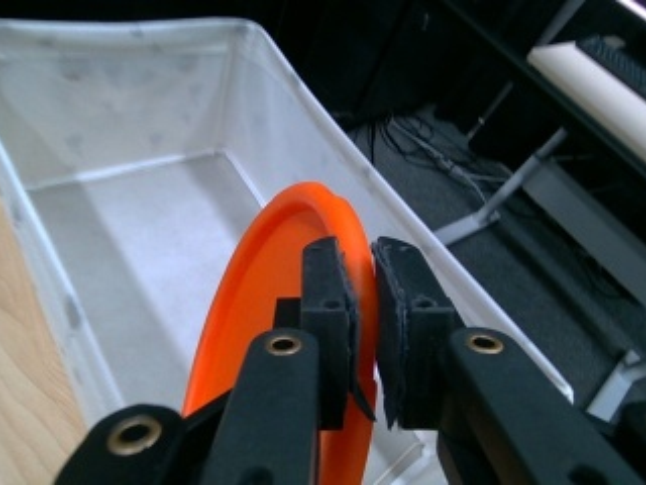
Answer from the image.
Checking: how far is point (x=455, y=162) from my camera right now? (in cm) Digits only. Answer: 207.7
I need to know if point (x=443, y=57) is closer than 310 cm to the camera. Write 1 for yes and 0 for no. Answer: 1
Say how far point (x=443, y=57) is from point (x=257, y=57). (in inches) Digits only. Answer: 63.1
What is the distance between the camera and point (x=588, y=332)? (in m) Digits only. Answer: 1.709
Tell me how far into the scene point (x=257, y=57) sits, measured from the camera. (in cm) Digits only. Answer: 48.4
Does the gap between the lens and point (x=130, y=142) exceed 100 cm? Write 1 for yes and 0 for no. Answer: 0
